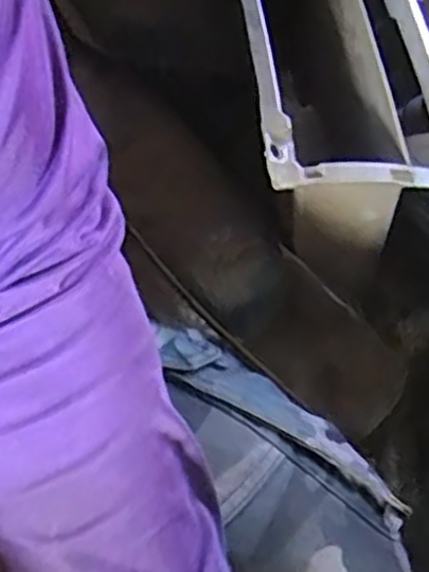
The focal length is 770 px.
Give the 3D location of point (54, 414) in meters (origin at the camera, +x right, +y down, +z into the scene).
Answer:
(-0.065, 0.052, 0.331)

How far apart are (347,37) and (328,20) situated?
0.09 m

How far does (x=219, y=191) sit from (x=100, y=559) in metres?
0.33

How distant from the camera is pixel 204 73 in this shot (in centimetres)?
62.8

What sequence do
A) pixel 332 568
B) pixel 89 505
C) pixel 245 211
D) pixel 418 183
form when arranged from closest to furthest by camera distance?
pixel 89 505
pixel 332 568
pixel 418 183
pixel 245 211

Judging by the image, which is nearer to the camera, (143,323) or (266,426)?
(143,323)

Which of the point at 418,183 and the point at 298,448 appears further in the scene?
the point at 418,183

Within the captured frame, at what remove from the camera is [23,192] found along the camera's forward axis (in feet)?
0.99

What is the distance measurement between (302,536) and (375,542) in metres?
0.05

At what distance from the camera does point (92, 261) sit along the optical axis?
336 millimetres

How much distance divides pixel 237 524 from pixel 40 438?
125mm

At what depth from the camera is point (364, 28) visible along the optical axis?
0.54 meters

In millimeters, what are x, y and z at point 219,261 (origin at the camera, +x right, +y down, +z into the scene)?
(4, -18, 561)

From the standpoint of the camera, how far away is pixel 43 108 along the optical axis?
0.29 m

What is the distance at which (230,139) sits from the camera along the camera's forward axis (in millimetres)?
626

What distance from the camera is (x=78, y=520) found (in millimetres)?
337

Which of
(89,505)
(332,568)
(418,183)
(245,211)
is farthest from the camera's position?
(245,211)

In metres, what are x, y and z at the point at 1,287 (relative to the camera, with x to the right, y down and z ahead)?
(-0.086, 0.000, 0.325)

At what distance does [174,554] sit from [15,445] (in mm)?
86

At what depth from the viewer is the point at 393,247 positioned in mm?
664

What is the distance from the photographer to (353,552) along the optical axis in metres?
0.42

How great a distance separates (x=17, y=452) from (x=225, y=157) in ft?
1.14

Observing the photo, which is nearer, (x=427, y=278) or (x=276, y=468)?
(x=276, y=468)
